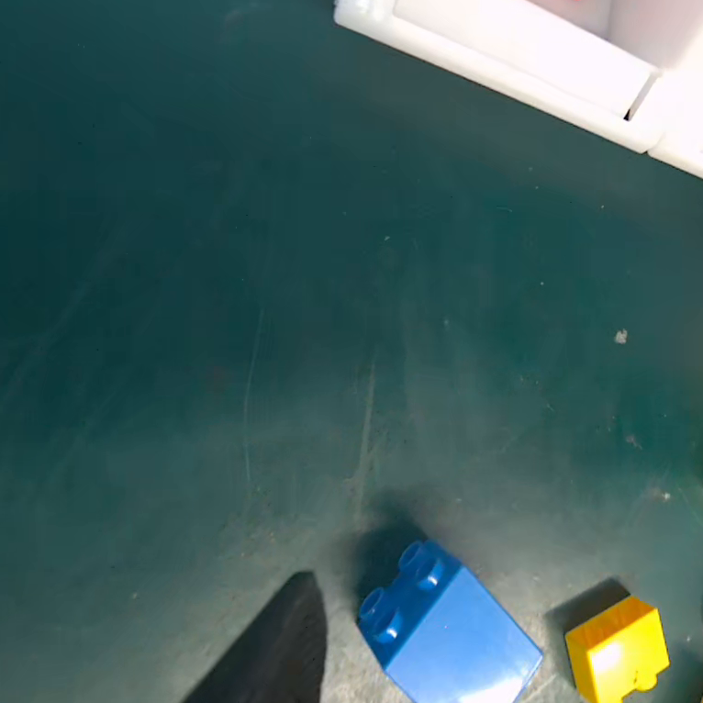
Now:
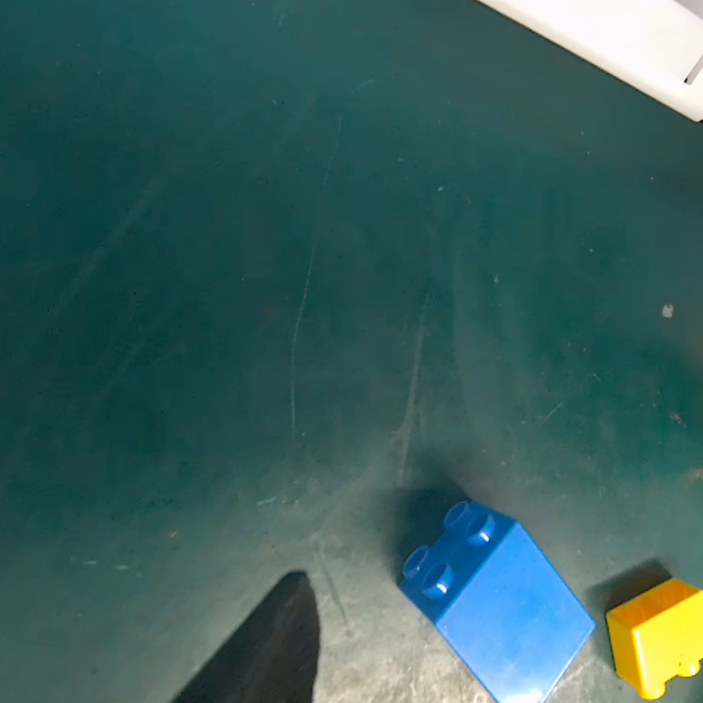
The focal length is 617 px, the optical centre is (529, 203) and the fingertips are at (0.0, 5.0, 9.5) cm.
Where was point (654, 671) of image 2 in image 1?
[610, 688]
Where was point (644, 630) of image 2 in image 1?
[600, 651]
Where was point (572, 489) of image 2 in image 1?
[529, 518]
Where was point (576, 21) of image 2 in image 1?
[511, 68]
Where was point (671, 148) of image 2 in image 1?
[616, 180]
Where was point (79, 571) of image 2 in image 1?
[46, 636]
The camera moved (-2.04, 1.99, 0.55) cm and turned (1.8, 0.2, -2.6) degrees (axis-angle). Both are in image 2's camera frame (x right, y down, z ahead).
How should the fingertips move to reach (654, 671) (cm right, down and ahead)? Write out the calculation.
Same point in image 1: (610, 688)
Lens distortion: small
Without the rotation = (610, 688) rotated by (-1.8, -0.2, 2.6) degrees = (587, 723)
Parallax in x = 587 - 654 = -67 px
Pixels from centre = 587 - 529 = 58 px
Depth = (focal length · move right - pixels from centre · move ahead) / parallax = (617 · (-2.04) - 58 · 0.55) / (-67) = (-1258.68 - 31.9) / (-67) = -1290.58 / (-67) = 19.3 cm
Right of the camera ≈ 3.9 cm
Down from the camera ≈ 13.7 cm
From the fingertips = (right, down, depth) - fingertips = (3.9, 13.7, 19.3) - (0.0, 5.0, 9.5) = (3.9, 8.7, 9.8) cm
Would the fingertips close on that exact spot? no
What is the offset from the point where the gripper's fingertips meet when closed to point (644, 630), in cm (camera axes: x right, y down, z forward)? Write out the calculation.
Same point in image 1: (600, 651)
Lens distortion: small
Without the rotation = (600, 651) rotated by (-1.8, -0.2, 2.6) degrees = (578, 684)
Parallax in x = 578 - 644 = -66 px
Pixels from centre = 578 - 529 = 49 px
Depth = (focal length · move right - pixels from centre · move ahead) / parallax = (617 · (-2.04) - 49 · 0.55) / (-66) = (-1258.68 - 26.95) / (-66) = -1285.63 / (-66) = 19.5 cm
Right of the camera ≈ 3.7 cm
Down from the camera ≈ 12.6 cm
From the fingertips = (right, down, depth) - fingertips = (3.7, 12.6, 19.5) - (0.0, 5.0, 9.5) = (3.7, 7.6, 10.0) cm
Would the fingertips close on that exact spot? no
